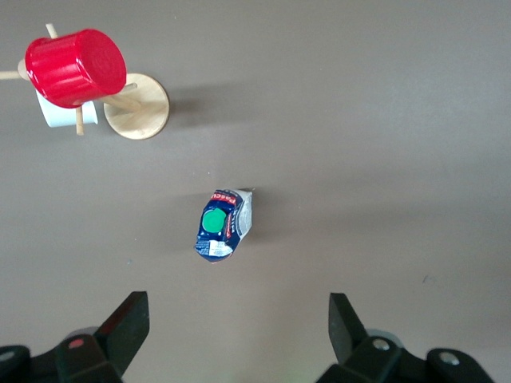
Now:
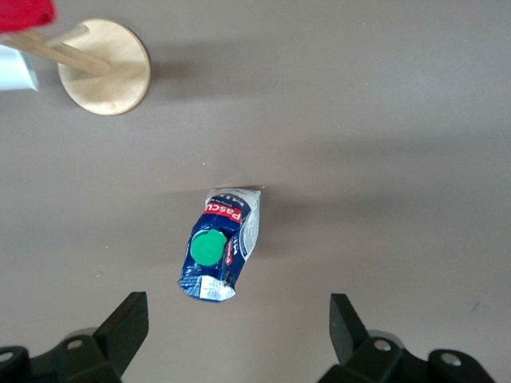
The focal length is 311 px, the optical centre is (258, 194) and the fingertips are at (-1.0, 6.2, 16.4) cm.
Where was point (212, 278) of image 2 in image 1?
[217, 242]
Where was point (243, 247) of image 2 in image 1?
[239, 229]
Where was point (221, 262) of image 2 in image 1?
[223, 230]
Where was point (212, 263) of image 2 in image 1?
[216, 230]
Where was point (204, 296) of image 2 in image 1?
[212, 254]
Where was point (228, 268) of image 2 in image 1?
[228, 239]
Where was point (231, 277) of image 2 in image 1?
[230, 244]
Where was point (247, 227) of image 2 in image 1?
[242, 215]
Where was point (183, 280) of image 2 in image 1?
[197, 243]
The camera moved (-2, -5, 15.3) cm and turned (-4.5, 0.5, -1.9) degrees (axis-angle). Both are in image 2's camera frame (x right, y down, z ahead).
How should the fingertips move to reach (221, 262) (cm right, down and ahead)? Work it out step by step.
In image 1: (223, 230)
Lens distortion: small
Without the rotation = (223, 230) rotated by (4.5, -0.5, 1.9) degrees = (220, 204)
Shift in y = 204 - 262 = -58 px
Pixels from centre = 204 - 194 = 10 px
Depth = (focal length * move down - pixels from centre * move ahead) / shift = (311 * (-5) - 10 * 15.3) / (-58) = (-1555 - 153) / (-58) = -1708 / (-58) = 29.4 cm
Right of the camera = (x - centre x) * depth / focal length = (221 - 258) * 29.4 / 311 = -3.5 cm
Down from the camera = (y - centre y) * depth / focal length = (262 - 194) * 29.4 / 311 = 6.4 cm
From the fingertips = (right, down, depth) - fingertips = (-3.5, 6.4, 29.4) - (-1.0, 6.2, 16.4) = (-2.5, 0.2, 13.0) cm
Between the fingers? no
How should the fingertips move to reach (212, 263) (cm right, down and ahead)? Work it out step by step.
In image 1: (216, 230)
Lens distortion: small
Without the rotation = (216, 230) rotated by (4.5, -0.5, 1.9) degrees = (213, 204)
Shift in y = 204 - 263 = -59 px
Pixels from centre = 204 - 194 = 10 px
Depth = (focal length * move down - pixels from centre * move ahead) / shift = (311 * (-5) - 10 * 15.3) / (-59) = (-1555 - 153) / (-59) = -1708 / (-59) = 28.9 cm
Right of the camera = (x - centre x) * depth / focal length = (212 - 258) * 28.9 / 311 = -4.3 cm
Down from the camera = (y - centre y) * depth / focal length = (263 - 194) * 28.9 / 311 = 6.4 cm
From the fingertips = (right, down, depth) - fingertips = (-4.3, 6.4, 28.9) - (-1.0, 6.2, 16.4) = (-3.3, 0.2, 12.5) cm
Between the fingers? no
